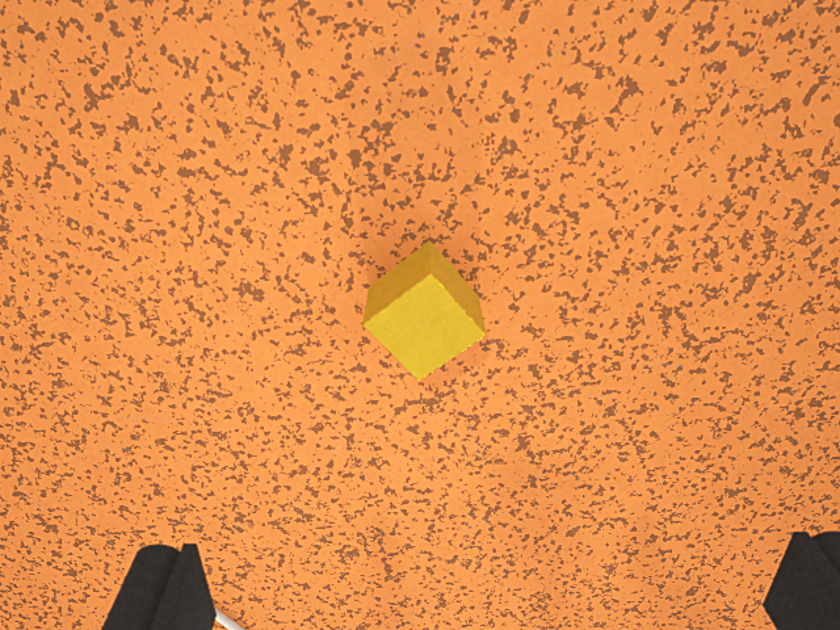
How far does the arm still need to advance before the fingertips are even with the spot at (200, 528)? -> 14.8cm in the pointing direction.
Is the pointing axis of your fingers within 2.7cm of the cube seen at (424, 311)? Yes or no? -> Yes
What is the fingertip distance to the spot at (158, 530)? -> Something like 26.2cm.
